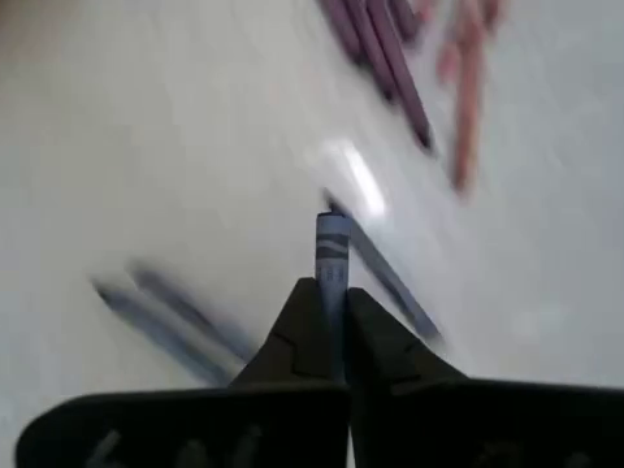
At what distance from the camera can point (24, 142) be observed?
0.695 feet

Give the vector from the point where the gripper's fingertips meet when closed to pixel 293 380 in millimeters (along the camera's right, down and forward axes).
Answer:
(-8, 2, -50)

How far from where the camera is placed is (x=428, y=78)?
22.5 centimetres

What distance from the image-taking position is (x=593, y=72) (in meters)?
0.228

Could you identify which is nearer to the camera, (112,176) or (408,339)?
(408,339)

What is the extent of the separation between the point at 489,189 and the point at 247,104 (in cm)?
13.3

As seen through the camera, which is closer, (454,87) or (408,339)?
(408,339)

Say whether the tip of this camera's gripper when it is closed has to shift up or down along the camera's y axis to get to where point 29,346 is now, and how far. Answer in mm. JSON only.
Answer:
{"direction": "down", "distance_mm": 38}

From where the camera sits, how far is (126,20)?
0.221m

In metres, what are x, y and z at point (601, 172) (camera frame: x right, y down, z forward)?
(0.149, -0.032, 0.221)

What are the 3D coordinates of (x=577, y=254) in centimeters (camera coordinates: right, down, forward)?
(13.4, 1.0, 21.5)

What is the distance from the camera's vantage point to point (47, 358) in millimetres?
201

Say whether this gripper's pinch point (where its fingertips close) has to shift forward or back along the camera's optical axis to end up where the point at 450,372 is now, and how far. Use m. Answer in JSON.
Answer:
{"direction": "back", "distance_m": 0.046}

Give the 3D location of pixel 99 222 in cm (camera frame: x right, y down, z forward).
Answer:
(-10.9, -0.6, 20.9)

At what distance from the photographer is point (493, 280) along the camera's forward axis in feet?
0.696

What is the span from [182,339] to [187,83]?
0.436ft

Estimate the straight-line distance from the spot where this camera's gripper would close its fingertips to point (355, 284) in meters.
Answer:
0.103

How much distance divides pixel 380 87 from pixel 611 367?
180 millimetres

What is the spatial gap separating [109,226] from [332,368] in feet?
0.595

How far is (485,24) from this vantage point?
227mm

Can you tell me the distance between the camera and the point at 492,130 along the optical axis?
0.222 m

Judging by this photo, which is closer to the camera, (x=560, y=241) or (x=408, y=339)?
(x=408, y=339)

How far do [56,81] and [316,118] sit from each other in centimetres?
14.0

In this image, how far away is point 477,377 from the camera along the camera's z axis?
20.4cm

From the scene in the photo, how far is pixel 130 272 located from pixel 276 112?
11.1cm
